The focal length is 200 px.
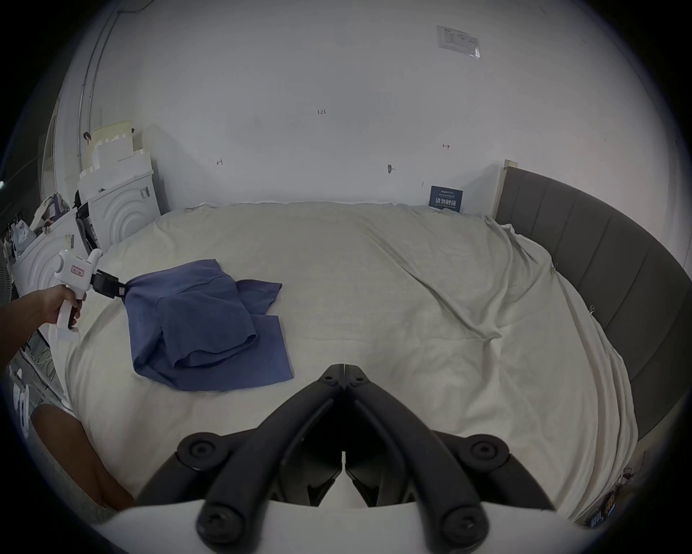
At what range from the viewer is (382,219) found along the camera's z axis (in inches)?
28.63

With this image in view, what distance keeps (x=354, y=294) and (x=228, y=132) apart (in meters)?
1.178

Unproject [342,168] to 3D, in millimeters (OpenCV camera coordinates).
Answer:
(-17, -540, 925)

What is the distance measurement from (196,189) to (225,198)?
0.274 m

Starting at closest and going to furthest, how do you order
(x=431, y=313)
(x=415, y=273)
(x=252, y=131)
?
(x=431, y=313) → (x=415, y=273) → (x=252, y=131)

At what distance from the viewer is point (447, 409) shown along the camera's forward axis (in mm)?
206

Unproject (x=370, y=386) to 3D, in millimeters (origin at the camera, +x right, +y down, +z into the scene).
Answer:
(10, 46, 77)

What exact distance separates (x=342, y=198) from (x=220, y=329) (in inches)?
35.71

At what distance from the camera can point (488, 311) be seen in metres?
0.320

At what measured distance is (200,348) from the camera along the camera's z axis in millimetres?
238

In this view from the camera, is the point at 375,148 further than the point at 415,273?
Yes

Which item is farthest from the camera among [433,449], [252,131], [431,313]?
[252,131]

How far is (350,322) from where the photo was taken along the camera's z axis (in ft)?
1.084

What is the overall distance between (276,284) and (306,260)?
0.364 ft

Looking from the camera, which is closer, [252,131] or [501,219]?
[501,219]

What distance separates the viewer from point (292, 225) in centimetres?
66.3

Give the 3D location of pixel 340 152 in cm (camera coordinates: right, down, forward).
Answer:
(-2.7, -60.8, 88.2)

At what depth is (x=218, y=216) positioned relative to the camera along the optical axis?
80.6 cm

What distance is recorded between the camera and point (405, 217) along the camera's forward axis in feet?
2.458

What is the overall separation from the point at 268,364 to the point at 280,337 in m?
0.051

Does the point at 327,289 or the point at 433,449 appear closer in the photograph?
the point at 433,449

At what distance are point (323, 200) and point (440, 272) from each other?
0.788m

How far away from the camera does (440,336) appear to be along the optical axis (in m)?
0.300
